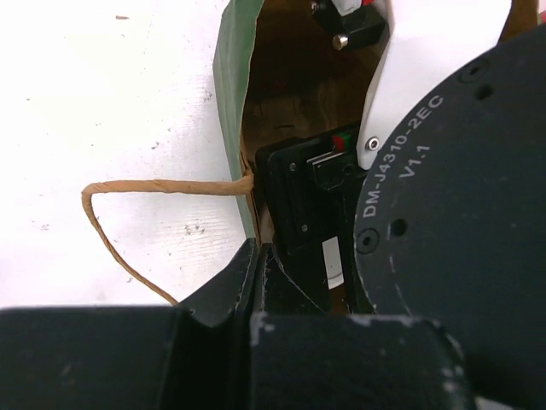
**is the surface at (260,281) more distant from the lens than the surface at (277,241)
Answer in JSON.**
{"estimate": false}

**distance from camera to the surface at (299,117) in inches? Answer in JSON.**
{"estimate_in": 13.9}

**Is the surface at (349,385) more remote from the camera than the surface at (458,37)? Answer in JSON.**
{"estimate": false}

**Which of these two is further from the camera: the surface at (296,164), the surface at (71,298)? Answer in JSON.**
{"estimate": "surface at (71,298)"}

